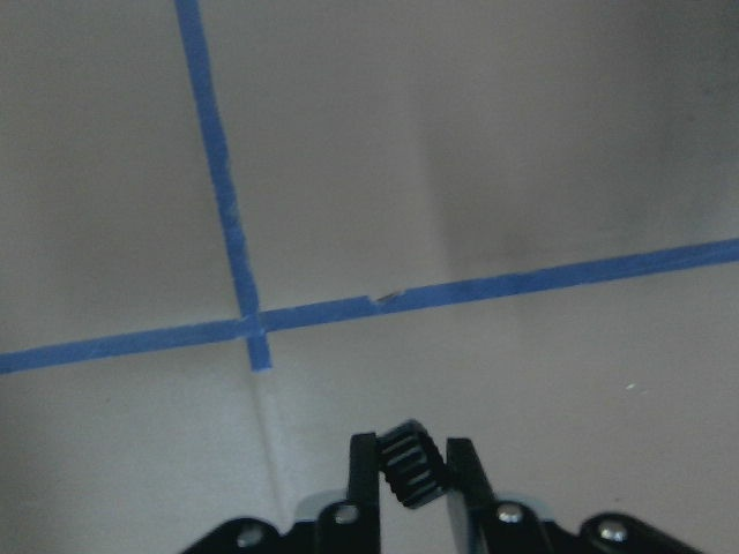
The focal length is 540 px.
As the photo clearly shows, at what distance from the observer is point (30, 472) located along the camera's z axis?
235 millimetres

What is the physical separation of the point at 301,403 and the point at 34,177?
141 mm

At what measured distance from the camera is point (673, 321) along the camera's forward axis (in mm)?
206

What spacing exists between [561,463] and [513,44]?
0.164 metres

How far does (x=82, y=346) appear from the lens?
8.81 inches

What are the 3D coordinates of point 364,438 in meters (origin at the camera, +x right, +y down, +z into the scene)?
(-0.002, 0.046, 0.153)

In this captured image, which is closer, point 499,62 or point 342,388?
point 499,62

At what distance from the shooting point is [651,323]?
207mm

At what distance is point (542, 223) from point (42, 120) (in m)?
0.199

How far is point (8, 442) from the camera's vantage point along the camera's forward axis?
0.233 metres

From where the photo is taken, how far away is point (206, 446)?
22.7 centimetres

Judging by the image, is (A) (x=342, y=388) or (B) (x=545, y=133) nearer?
(B) (x=545, y=133)

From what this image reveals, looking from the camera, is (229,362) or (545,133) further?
(229,362)

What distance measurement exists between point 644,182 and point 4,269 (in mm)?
256

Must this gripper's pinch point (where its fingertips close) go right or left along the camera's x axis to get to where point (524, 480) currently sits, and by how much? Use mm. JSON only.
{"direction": "right", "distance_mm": 51}

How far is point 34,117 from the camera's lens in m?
0.211

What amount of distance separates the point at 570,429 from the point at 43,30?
0.259 m

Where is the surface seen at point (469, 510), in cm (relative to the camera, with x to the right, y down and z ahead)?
(2.0, 4.9, 11.2)

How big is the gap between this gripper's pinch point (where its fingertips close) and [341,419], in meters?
0.065

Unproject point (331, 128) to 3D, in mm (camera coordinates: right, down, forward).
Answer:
(-15, -56, 203)

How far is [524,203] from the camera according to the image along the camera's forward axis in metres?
0.203

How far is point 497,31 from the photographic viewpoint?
194 millimetres

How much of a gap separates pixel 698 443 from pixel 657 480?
0.071 feet

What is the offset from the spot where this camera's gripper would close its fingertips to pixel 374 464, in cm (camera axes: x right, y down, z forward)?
(-1.1, -1.0, -2.5)

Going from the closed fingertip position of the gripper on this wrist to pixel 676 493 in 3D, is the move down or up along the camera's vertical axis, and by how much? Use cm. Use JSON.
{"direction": "down", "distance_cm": 3.0}
